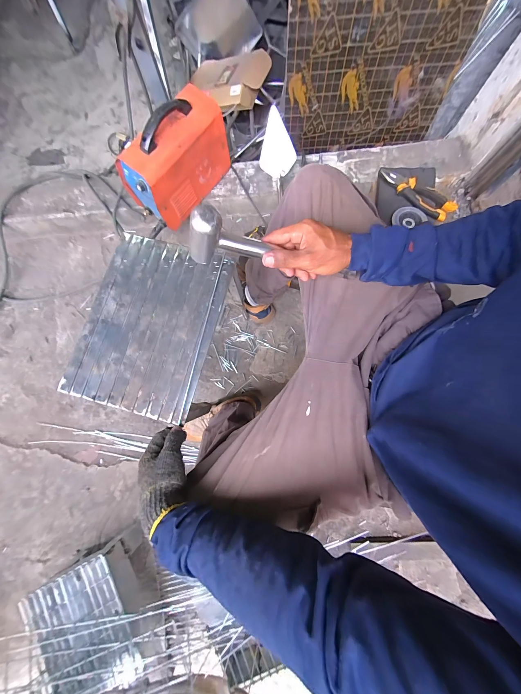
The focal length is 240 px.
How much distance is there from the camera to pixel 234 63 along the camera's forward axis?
1040 mm

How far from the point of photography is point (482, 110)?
30.34 inches

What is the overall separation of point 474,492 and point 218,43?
1.983m

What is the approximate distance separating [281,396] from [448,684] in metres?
0.298

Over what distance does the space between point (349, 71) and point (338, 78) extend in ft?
0.103

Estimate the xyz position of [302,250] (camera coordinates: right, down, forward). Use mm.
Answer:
(58, -135, 330)

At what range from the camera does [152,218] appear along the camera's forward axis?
0.903 metres

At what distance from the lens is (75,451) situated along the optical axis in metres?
0.808

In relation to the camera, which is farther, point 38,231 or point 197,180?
point 38,231

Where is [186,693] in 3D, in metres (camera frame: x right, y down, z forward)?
(-0.170, 0.793, 0.540)

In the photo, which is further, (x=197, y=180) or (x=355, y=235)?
(x=197, y=180)

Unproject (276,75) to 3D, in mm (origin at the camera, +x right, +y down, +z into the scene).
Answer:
(79, -1323, 1150)

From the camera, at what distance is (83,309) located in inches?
35.82

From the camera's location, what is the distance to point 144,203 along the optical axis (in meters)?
0.785

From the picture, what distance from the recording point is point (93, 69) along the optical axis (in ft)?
5.086

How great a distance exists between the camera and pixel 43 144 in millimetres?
1365

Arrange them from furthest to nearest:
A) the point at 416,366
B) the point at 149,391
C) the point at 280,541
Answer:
1. the point at 149,391
2. the point at 416,366
3. the point at 280,541

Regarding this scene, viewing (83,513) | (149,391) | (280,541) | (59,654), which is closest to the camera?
(280,541)

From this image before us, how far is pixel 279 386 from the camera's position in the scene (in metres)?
0.820

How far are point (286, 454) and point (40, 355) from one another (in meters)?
1.007

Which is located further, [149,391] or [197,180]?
[197,180]

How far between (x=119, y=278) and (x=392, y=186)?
68.4 cm

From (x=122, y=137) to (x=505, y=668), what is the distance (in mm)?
2035
